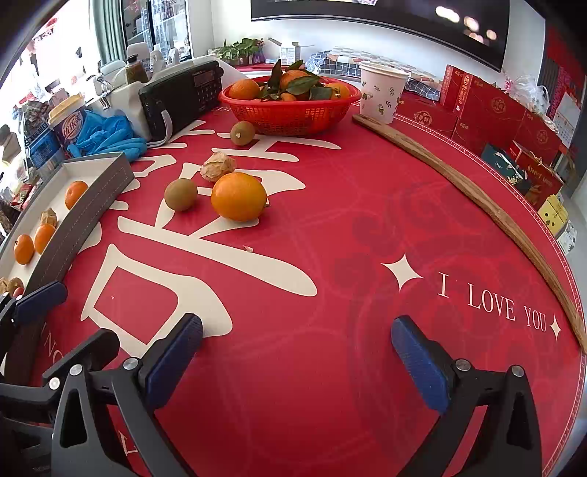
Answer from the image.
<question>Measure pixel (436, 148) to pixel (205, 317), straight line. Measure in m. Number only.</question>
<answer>0.323</answer>
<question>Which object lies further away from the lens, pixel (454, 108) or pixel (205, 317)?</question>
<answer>pixel (454, 108)</answer>
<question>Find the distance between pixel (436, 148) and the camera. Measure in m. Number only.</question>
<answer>0.240</answer>
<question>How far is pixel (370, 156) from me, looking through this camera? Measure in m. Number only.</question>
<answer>0.209</answer>
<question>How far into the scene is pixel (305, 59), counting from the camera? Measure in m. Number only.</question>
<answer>1.205</answer>
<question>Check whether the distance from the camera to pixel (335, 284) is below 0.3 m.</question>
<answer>Yes</answer>
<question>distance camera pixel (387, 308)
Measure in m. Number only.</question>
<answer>0.118</answer>
